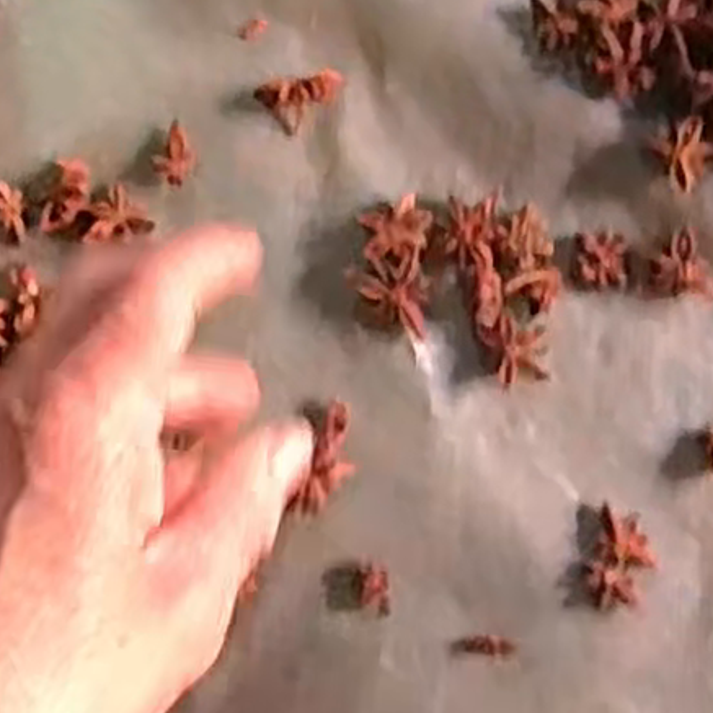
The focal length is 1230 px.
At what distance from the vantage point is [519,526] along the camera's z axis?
41.4 cm

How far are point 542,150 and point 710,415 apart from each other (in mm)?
101

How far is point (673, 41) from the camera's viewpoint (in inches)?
14.78

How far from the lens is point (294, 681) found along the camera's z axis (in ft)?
1.380

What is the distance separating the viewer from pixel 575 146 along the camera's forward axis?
1.305 feet

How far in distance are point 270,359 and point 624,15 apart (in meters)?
0.159

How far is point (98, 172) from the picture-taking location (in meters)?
0.410

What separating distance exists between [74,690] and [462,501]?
0.200 meters

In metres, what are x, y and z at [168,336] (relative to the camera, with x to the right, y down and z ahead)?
(-0.042, -0.005, 0.270)

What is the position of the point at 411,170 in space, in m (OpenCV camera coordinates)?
(0.018, -0.063, 0.410)

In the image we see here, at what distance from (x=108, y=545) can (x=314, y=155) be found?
0.199m

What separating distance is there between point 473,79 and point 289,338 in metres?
0.106

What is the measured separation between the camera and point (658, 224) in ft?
1.305

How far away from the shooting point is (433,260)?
403mm

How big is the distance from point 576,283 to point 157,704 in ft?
0.697

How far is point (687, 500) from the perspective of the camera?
409 millimetres

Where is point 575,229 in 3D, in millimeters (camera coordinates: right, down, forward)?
(71, -42, 404)

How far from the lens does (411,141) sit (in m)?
0.409
